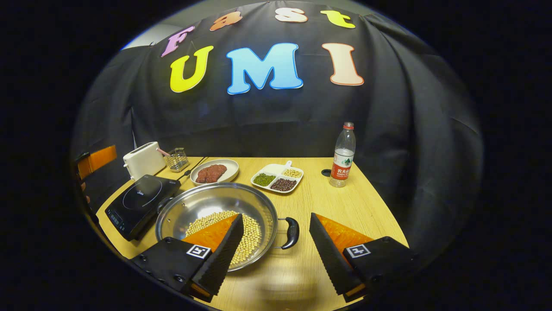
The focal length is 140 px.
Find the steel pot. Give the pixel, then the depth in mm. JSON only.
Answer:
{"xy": [215, 203], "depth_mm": 330}

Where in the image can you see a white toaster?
(144, 161)

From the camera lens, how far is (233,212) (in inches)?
12.61

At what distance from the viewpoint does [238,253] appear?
20.4cm

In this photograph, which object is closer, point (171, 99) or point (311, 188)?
point (311, 188)

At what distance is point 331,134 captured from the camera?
24.55 inches

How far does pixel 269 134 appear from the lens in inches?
25.98

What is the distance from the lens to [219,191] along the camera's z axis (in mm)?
345

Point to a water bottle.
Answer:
(343, 155)

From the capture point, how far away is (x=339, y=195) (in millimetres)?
384

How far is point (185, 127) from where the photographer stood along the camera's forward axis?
0.678m

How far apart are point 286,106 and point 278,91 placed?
0.093m

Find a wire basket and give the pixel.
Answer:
[177,159]

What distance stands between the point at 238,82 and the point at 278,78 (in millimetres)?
195

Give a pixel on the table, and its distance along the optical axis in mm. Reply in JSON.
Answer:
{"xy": [367, 207], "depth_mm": 308}

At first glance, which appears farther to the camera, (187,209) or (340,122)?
(340,122)

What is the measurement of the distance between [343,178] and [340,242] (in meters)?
0.370

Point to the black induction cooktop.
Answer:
(142, 200)

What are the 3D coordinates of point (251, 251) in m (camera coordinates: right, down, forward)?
(-0.050, 0.205, 0.211)

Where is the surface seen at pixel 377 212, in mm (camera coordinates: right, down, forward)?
(278, 167, 283)

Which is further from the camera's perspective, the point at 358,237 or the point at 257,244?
the point at 257,244

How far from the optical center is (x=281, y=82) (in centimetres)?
55.1

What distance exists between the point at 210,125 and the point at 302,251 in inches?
29.11
